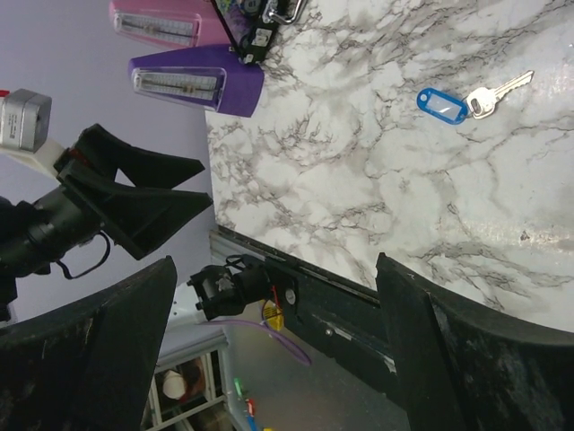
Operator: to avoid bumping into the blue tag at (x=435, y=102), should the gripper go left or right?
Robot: Left
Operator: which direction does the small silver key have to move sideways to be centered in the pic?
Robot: Left
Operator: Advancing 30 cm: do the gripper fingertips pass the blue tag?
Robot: Yes
